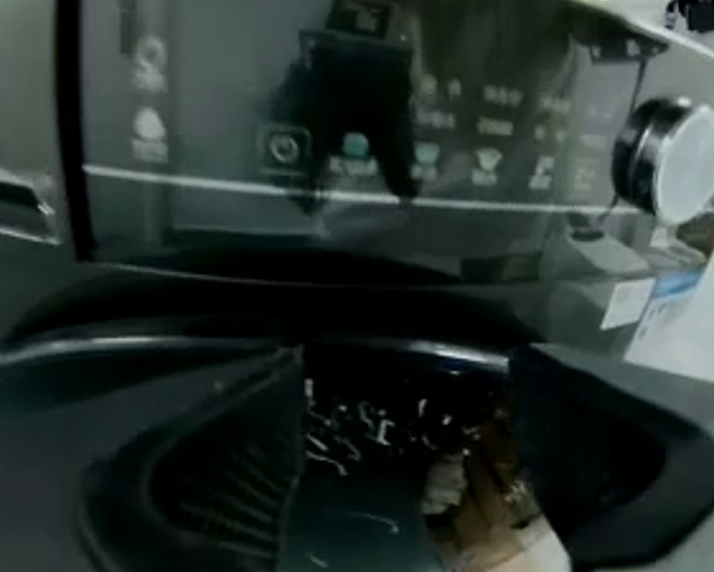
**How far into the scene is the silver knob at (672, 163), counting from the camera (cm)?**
It's about 15.0 cm away.

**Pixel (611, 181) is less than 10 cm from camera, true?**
No.

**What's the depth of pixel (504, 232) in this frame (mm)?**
It's about 174 mm away.

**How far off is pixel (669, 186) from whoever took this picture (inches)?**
Around 6.2 in.

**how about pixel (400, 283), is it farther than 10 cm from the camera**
Yes.

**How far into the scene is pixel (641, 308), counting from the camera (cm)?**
That's 23.0 cm.

